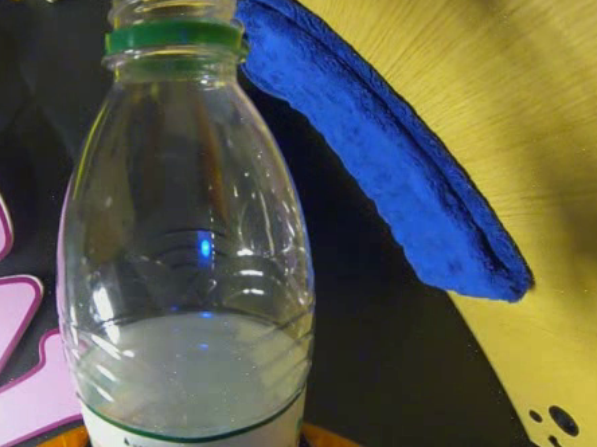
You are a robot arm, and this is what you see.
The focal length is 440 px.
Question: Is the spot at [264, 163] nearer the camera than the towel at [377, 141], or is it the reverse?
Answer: The nearer one is the spot at [264, 163].

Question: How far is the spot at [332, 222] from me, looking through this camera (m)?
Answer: Estimated at 0.437 meters.

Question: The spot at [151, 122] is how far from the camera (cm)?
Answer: Roughly 8.4 centimeters.

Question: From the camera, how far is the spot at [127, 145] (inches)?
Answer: Roughly 3.3 inches from the viewpoint.

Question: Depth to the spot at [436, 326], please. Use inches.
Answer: Depth: 17.6 inches.

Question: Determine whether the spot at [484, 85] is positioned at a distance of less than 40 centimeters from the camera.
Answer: yes

